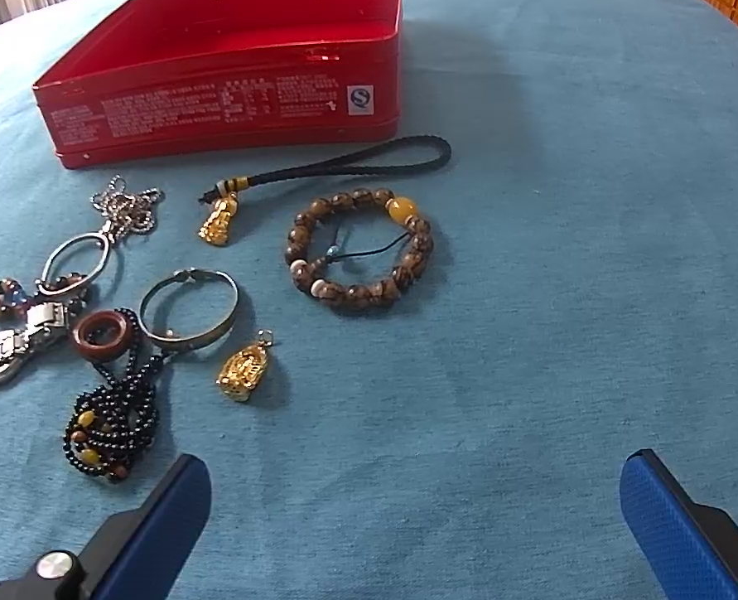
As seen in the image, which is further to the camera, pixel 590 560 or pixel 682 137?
pixel 682 137

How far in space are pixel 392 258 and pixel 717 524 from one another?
191mm

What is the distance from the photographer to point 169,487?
94 mm

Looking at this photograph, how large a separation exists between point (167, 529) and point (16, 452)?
0.154 m

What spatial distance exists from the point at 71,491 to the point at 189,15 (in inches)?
17.57

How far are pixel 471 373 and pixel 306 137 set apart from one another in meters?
0.181

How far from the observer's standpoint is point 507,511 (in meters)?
0.166

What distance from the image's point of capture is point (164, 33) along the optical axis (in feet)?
1.443

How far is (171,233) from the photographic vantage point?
26.1 centimetres

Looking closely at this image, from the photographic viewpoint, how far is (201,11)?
0.429 meters

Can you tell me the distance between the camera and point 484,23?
436 millimetres

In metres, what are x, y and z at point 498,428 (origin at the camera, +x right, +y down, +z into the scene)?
(0.049, 0.050, 0.187)

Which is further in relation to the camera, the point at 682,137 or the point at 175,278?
the point at 682,137

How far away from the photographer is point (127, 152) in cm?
30.4

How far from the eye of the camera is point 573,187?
10.82 inches

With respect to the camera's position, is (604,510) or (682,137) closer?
(604,510)

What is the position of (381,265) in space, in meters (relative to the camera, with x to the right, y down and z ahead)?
(0.006, -0.016, 0.240)

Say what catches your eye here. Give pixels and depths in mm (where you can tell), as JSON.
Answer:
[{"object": "open red tin", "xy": [224, 110], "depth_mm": 284}, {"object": "gold pendant", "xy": [244, 368], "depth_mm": 201}, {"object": "brown bead bracelet", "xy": [361, 251]}, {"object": "corded gold charm", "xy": [220, 221], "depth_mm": 256}, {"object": "metal bangle", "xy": [188, 310]}, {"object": "black bead necklace", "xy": [112, 428]}]
